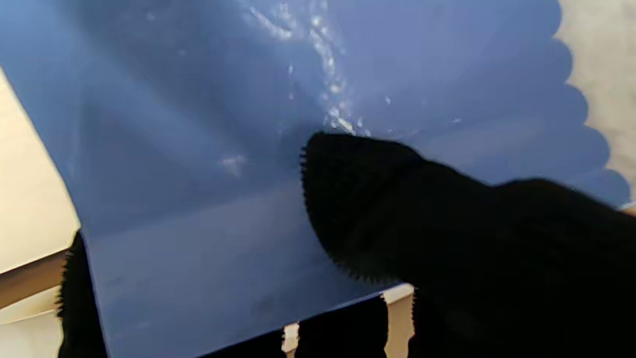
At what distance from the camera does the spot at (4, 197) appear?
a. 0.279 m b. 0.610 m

a

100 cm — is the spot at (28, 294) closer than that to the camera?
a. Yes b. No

a

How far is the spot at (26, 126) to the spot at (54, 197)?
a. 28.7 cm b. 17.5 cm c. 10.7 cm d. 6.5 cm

c

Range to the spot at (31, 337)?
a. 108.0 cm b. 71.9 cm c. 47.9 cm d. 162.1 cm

c

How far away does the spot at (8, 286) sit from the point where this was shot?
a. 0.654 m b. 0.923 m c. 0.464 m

c

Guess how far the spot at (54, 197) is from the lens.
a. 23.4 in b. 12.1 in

b

